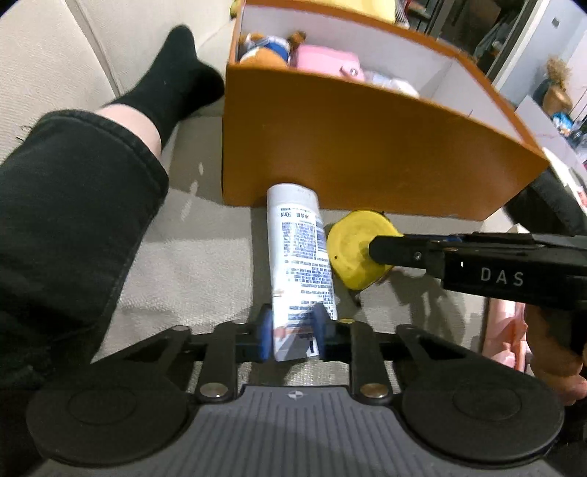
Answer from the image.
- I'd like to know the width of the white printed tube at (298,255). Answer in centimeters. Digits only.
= 3.8
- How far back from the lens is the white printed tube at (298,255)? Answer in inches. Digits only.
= 6.4
